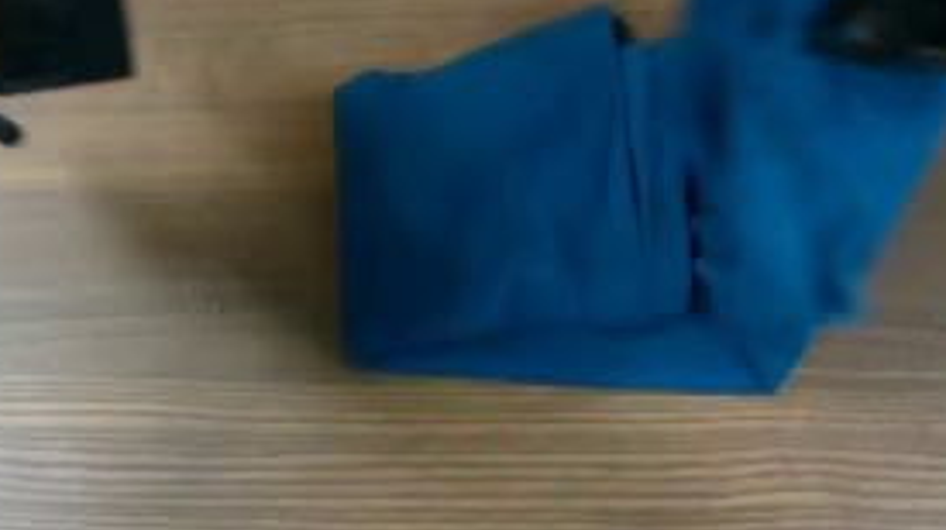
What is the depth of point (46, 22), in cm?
73.5
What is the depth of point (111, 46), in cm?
75.8
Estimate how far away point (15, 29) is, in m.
0.694
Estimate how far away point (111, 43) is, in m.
0.758
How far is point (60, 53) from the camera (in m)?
0.736
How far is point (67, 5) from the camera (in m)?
0.736
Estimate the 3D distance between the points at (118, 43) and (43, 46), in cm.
3.9
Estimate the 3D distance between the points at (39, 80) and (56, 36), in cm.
2.2
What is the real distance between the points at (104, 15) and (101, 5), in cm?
0.5
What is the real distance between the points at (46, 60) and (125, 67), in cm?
4.0
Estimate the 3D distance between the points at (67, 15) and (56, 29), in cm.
0.8
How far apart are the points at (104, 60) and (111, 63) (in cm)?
0.4
